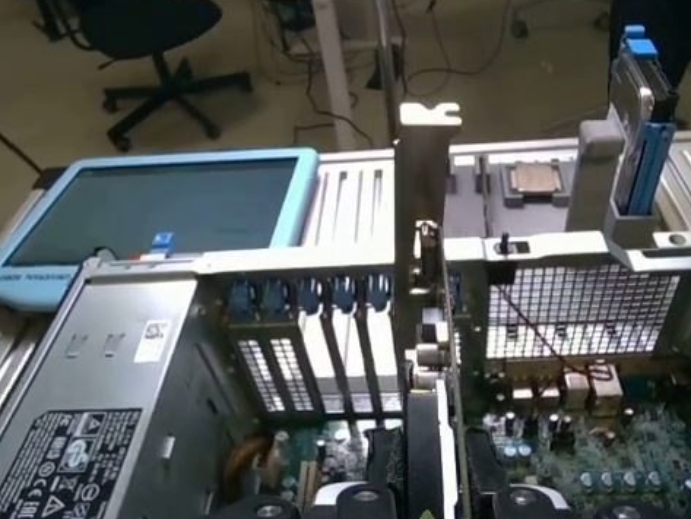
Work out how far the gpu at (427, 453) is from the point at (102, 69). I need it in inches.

129.5in

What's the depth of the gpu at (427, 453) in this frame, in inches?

4.8in

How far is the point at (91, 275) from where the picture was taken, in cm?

33.6cm

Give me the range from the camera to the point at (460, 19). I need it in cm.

289.8cm

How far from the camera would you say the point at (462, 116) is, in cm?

225.1cm

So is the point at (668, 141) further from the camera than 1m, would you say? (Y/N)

N

